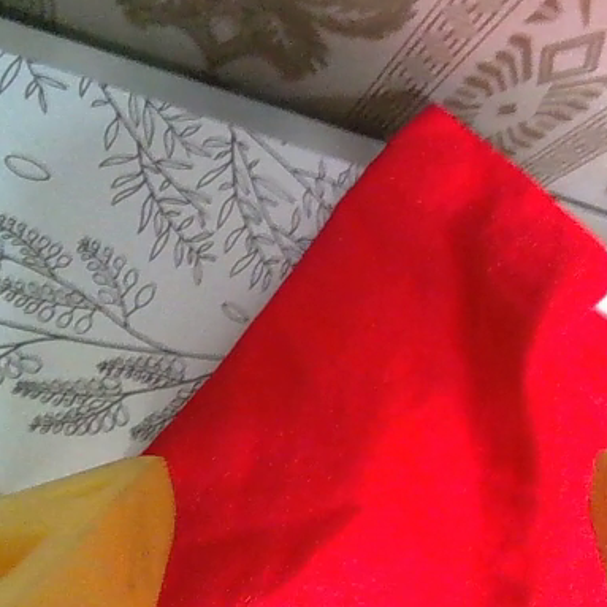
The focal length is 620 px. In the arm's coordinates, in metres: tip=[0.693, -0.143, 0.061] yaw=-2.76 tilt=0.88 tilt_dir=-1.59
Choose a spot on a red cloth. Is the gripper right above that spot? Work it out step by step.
Red cloth: pixel (381, 463)
Spot straight below the gripper: (324, 478)
Offset right in the picture ≈ 0.011 m
Offset up in the picture ≈ 0.003 m
Picture right, in the arm's axes = (cos(yaw), sin(yaw)) = (cos(-2.76), sin(-2.76)) = (-0.928, -0.372)
Picture up, in the arm's axes = (-sin(yaw), cos(yaw)) = (0.372, -0.928)
Move = offset right × picture right + offset up × picture up = 0.011 × (-0.928, -0.372) + 0.003 × (0.372, -0.928) = (-0.009, -0.007) m
Goal = tip + move = (0.693, -0.143) + (-0.009, -0.007) = (0.684, -0.150) m
Length of the move = √((-0.009)² + (-0.007)²) = 0.011 m
Lined up (within 0.02 m)? 0.011 < 0.02, so yes
